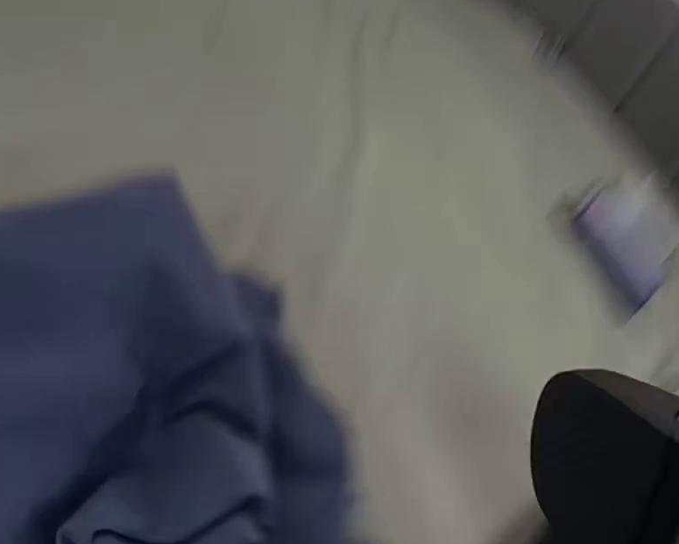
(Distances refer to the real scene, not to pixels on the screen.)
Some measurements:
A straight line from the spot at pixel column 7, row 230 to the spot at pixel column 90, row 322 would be 6.3 cm long.
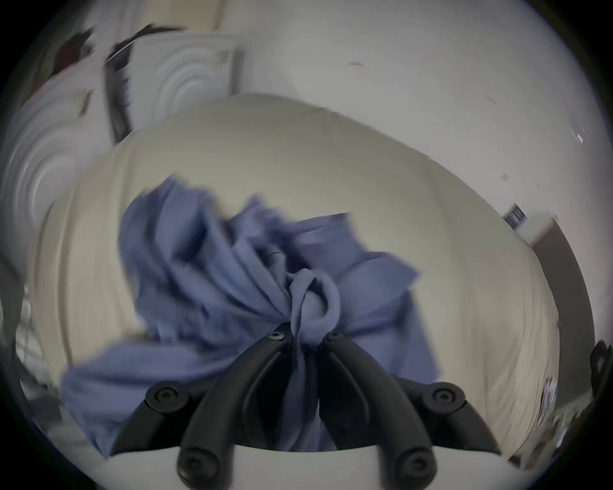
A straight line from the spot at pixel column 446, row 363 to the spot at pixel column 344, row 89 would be 100.2 cm long.
